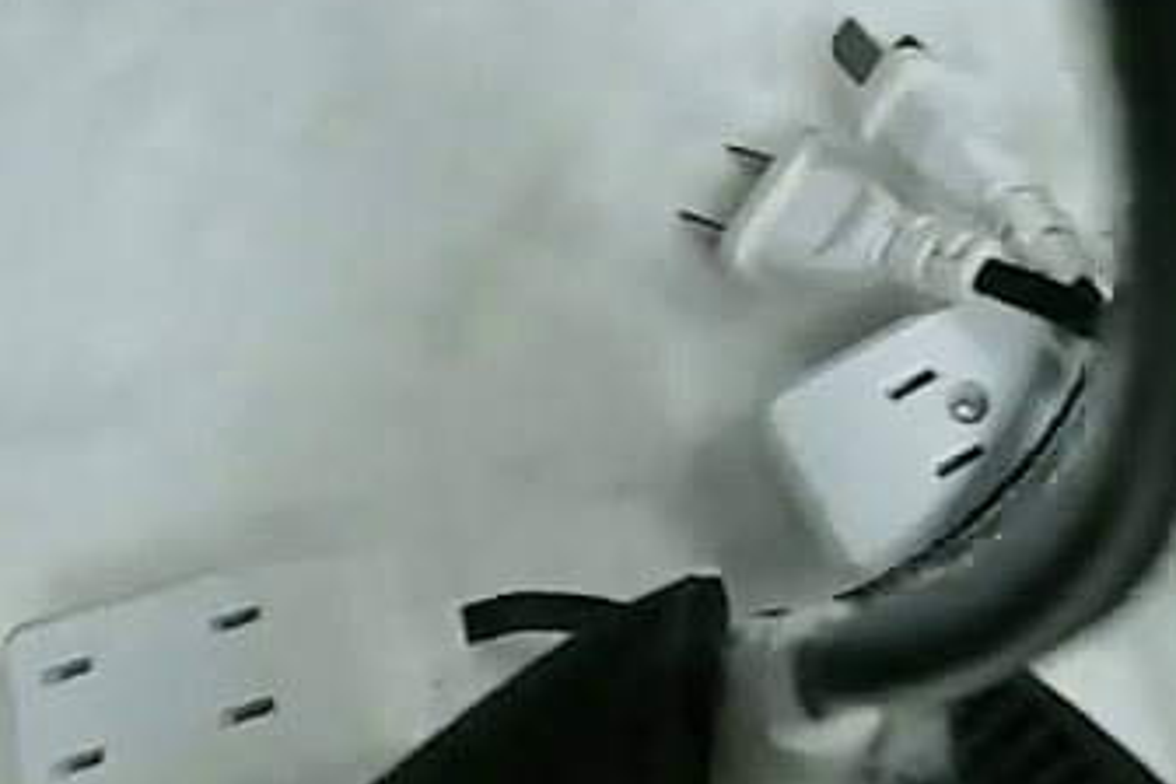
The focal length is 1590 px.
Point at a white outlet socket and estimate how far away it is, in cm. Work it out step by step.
Location: (229, 687)
Opposite edges: (16, 742), (392, 644)
Size in the image = sqrt((392 - 16)^2 + (742 - 644)^2) = 389 px
Physical size ≈ 5.1 cm
Depth = focal length * physical size / size in the image = 1590 * 5.1 / 389 = 20.8 cm
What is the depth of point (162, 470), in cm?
23.4
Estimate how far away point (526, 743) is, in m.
0.114
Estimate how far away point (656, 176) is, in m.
0.249
